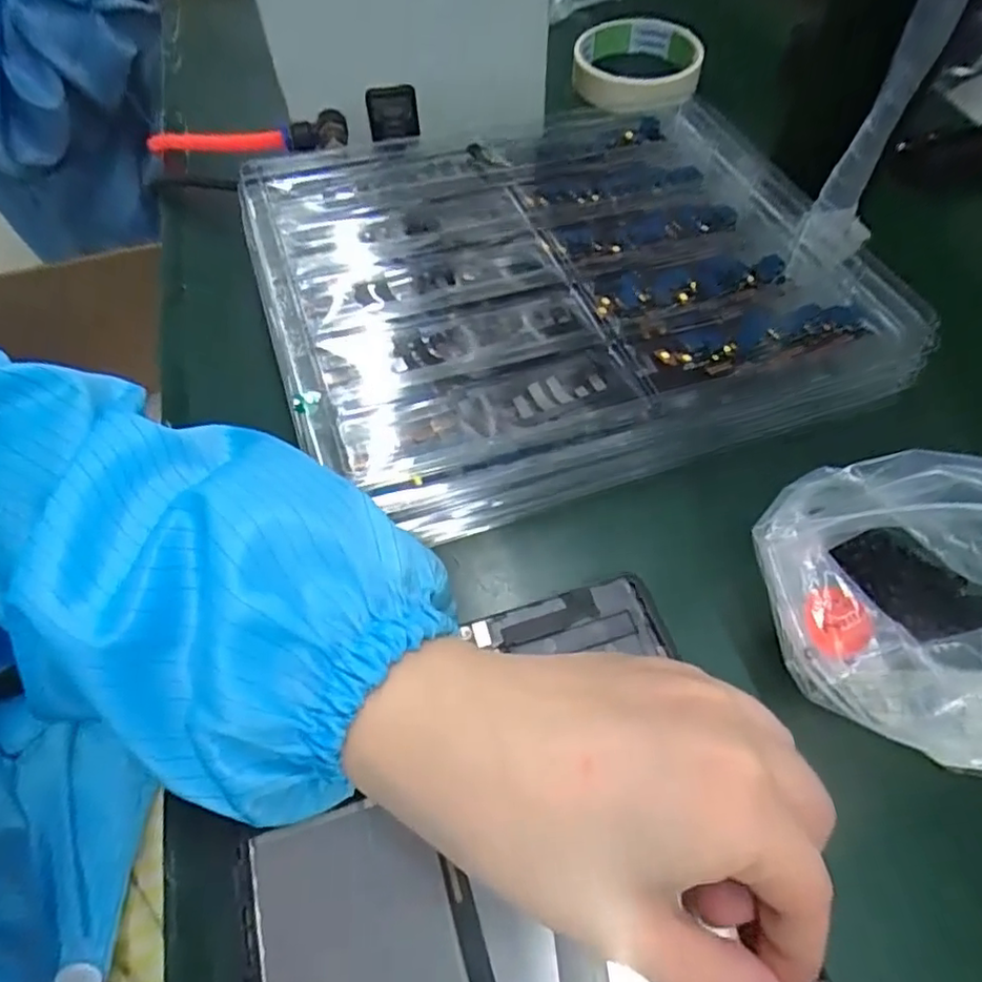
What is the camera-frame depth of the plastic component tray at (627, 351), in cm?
33.1
